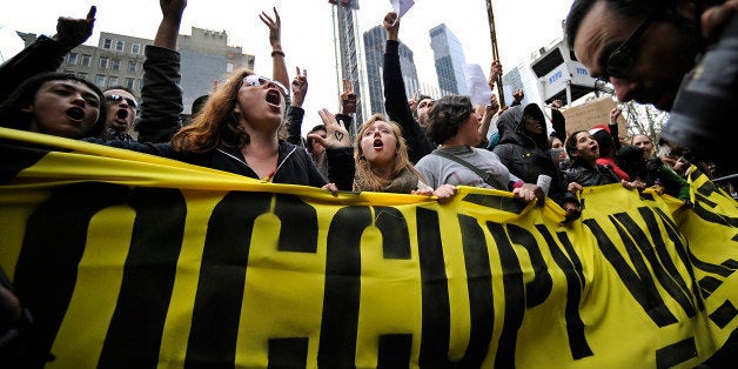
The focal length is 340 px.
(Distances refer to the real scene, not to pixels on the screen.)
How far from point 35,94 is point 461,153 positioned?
110 inches

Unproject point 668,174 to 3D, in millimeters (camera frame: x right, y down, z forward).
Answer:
(3920, -131, 4453)

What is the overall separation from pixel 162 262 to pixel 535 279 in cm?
205

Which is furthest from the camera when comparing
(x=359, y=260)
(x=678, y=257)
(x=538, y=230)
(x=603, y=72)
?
(x=678, y=257)

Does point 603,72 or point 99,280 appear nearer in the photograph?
point 603,72

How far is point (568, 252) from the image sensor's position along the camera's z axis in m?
2.45

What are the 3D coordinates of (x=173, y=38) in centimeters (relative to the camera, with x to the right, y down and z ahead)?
(-131, -98, 228)

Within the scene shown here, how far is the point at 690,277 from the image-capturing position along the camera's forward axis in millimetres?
2887

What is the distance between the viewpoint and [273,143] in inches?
88.3

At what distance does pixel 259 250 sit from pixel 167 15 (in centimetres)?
182

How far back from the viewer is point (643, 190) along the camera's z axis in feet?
11.0

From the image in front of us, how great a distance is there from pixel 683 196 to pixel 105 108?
5.72 metres

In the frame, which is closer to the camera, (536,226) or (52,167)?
(52,167)

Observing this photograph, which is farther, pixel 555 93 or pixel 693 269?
pixel 555 93

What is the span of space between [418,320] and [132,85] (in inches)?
2604

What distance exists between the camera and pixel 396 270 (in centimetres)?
178

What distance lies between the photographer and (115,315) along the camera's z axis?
4.23 feet

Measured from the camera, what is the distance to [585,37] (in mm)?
1121

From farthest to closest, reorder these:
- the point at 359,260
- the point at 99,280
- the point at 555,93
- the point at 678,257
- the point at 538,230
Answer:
the point at 555,93 → the point at 678,257 → the point at 538,230 → the point at 359,260 → the point at 99,280

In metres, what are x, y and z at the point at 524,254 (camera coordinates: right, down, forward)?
(1.02, 0.46, 2.22)

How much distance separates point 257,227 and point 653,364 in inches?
98.8

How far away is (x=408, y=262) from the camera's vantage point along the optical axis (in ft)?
6.02

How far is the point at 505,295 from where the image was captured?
196 cm
